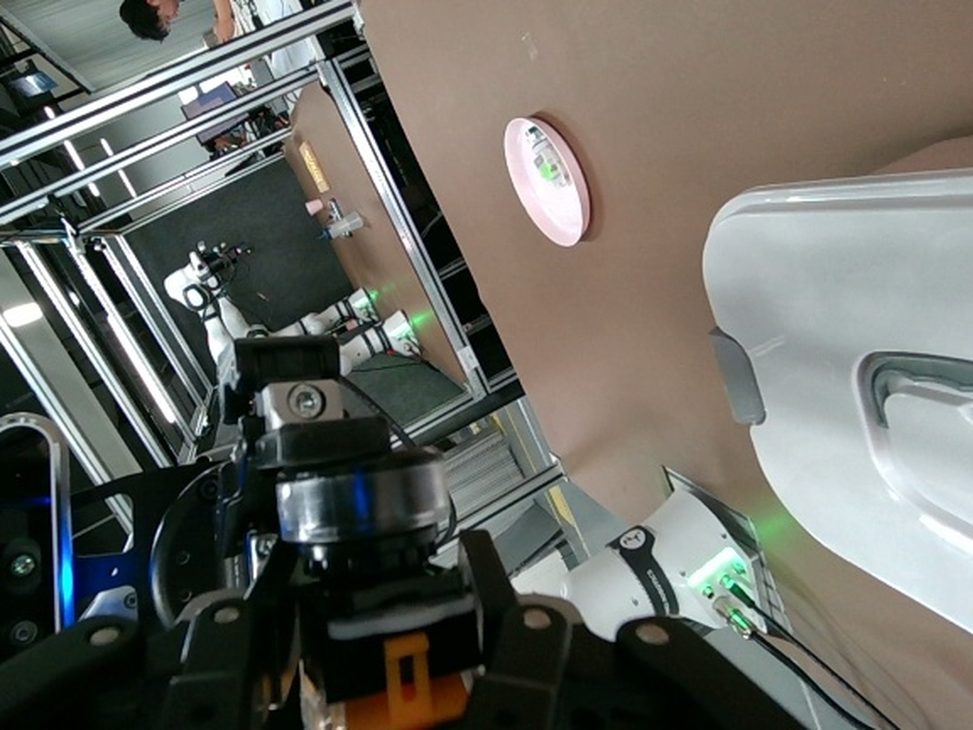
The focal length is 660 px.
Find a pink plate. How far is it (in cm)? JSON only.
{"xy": [543, 168], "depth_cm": 85.3}
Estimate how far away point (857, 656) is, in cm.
75.3
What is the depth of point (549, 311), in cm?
114.6
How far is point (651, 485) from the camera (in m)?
1.102
